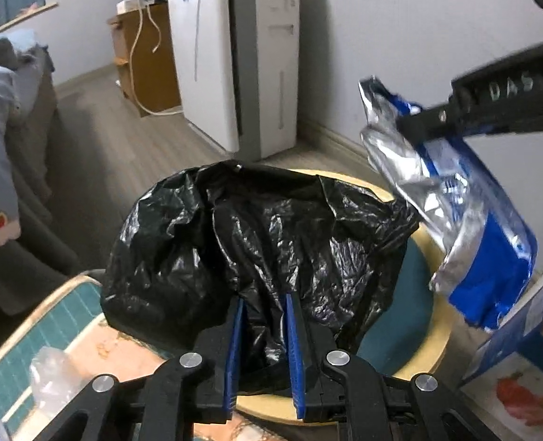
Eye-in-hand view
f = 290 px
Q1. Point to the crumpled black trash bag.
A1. (220, 241)

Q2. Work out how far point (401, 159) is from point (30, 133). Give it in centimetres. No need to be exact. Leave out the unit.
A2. 88

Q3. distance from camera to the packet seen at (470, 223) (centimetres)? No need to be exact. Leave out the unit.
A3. 11

